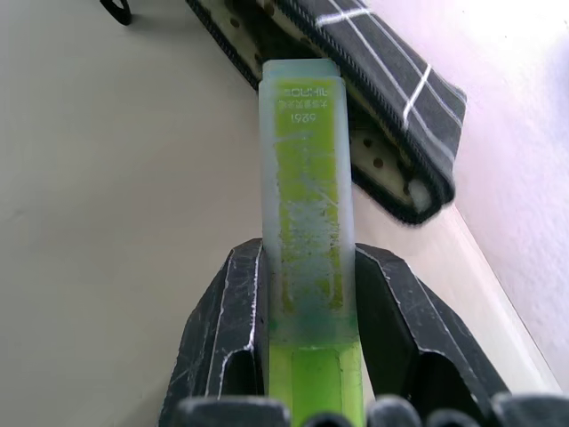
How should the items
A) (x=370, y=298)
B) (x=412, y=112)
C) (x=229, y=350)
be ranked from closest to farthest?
(x=229, y=350)
(x=370, y=298)
(x=412, y=112)

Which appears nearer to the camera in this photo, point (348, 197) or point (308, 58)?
point (348, 197)

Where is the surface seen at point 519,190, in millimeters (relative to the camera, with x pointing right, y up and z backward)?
(141, 13, -204)

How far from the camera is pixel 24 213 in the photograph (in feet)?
0.42

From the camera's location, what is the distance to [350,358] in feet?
0.28

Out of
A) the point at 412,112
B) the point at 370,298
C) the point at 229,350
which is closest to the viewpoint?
the point at 229,350

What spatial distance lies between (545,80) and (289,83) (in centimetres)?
23.7

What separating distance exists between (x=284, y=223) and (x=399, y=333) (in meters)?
0.04

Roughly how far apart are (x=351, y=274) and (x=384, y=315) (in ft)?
0.07

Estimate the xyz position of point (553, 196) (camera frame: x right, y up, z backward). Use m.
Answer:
(0.167, 0.010, -0.212)

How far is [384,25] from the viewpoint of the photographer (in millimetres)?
144

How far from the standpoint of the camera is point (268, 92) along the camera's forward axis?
97 mm

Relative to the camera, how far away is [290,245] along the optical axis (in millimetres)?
88

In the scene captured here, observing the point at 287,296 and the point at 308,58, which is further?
the point at 308,58

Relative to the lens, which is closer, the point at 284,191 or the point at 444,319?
the point at 444,319

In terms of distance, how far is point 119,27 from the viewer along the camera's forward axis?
0.523ft

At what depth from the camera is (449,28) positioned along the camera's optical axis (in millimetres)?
225

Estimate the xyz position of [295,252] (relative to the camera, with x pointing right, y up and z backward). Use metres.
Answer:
(0.004, -0.010, -0.088)

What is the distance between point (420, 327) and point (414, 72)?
0.364 ft

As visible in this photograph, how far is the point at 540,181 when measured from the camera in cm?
21.2

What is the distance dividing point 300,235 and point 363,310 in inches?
0.91

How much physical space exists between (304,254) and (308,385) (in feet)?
0.10

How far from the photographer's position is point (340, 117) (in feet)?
0.32
